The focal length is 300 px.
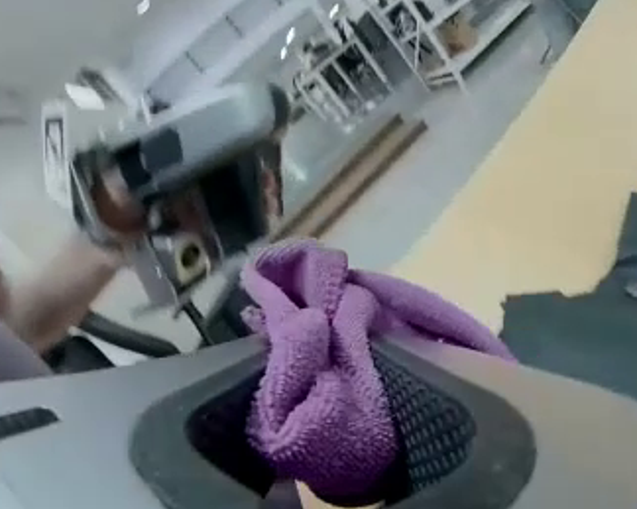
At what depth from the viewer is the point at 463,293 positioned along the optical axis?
0.896 ft

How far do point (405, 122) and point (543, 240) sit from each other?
8.866 ft

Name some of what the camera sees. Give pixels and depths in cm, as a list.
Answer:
- bunched purple cloth (315, 376): 8.9 cm

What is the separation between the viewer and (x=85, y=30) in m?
1.868

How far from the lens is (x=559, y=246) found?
0.217 m

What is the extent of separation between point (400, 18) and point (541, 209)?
3188 millimetres

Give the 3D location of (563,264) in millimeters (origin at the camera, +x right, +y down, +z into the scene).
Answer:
(202, 17, 206)

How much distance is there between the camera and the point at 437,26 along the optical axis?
2.295 m

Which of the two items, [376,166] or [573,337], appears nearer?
[573,337]

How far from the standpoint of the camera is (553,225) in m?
0.231

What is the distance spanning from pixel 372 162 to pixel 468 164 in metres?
0.998

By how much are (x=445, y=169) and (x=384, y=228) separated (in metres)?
0.603

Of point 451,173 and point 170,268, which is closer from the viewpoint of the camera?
point 170,268

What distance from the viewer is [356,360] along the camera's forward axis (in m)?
0.093

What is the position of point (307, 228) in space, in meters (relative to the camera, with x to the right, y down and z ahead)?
(-0.099, -0.226, 2.669)

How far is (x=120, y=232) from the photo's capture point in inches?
6.79

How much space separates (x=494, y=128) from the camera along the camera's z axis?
172.3 centimetres

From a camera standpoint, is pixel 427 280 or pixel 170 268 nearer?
pixel 170 268
